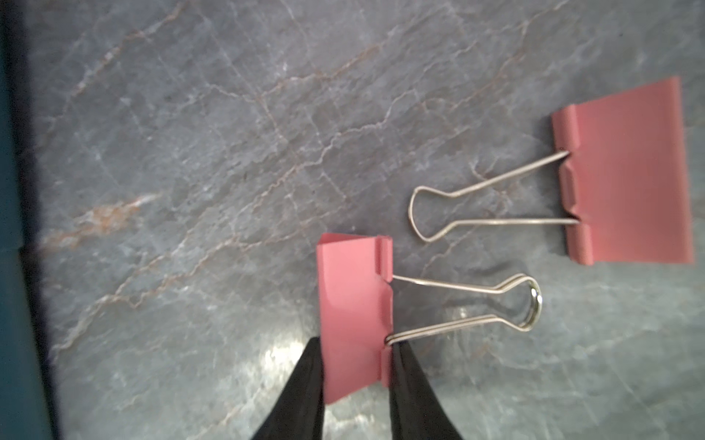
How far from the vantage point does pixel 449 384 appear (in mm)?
99

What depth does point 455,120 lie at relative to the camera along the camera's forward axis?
0.090 metres

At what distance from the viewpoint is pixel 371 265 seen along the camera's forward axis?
0.086 m

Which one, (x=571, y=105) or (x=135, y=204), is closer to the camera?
(x=571, y=105)

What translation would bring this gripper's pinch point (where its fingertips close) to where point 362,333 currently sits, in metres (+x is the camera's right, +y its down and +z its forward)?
(0.002, -0.012, -0.009)

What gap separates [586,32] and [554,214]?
5.9cm

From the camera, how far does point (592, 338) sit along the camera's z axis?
0.093m

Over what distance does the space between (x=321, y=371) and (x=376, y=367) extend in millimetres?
20

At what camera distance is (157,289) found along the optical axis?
10.5 cm

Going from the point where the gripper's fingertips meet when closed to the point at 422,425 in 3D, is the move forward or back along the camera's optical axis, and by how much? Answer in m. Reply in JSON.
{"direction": "back", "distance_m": 0.036}

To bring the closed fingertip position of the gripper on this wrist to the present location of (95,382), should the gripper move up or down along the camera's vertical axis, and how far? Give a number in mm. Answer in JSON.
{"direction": "down", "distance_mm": 20}

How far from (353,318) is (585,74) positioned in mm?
113

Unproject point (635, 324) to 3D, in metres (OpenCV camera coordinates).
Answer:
(0.104, 0.039, 0.092)

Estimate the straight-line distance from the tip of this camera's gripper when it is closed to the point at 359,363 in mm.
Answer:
10

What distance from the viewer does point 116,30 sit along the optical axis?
0.315ft

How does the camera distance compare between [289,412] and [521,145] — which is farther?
[521,145]

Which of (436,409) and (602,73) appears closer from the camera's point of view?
(436,409)

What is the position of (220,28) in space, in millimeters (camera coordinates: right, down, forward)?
(-50, -66, 93)

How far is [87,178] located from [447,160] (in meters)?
0.145

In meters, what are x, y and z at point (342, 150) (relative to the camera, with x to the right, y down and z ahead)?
(-0.004, -0.023, 0.094)

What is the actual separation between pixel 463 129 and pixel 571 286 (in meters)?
0.068

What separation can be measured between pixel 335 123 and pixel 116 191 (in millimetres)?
95

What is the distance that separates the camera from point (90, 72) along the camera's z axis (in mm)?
98

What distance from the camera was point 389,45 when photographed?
9.0cm

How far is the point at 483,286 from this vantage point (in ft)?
0.311
